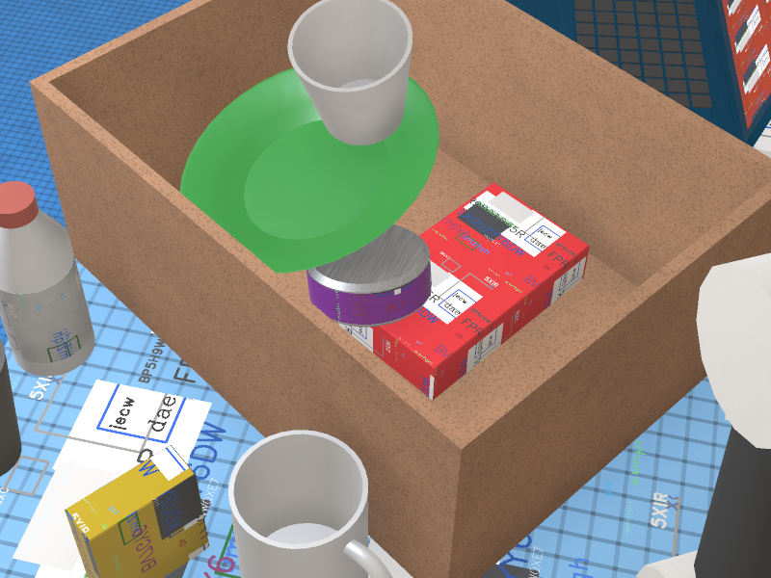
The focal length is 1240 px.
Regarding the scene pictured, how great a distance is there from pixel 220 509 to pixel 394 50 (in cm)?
33.1

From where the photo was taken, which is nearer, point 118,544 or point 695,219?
point 118,544

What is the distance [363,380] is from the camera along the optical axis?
26.39 inches

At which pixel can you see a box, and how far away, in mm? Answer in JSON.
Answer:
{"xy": [478, 288], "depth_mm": 875}

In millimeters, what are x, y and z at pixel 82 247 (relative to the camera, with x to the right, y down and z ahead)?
(-225, -31, 916)

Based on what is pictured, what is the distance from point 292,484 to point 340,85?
29.9cm

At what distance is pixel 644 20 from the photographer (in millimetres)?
1133

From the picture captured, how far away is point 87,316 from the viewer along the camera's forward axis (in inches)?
33.99

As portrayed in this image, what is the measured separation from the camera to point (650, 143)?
0.84 m

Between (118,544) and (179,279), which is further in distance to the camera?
(179,279)

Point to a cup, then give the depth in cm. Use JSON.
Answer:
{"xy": [354, 60], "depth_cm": 87.5}

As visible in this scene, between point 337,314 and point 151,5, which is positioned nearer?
point 337,314

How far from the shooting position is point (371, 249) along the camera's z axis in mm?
843

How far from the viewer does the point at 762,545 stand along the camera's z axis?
1.631 ft

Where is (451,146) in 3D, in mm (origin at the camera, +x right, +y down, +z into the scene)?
(54, -117, 1013)

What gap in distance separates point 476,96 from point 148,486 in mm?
412

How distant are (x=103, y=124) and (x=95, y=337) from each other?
6.01 inches

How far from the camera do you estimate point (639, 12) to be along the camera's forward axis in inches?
44.96

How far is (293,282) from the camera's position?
3.037 ft
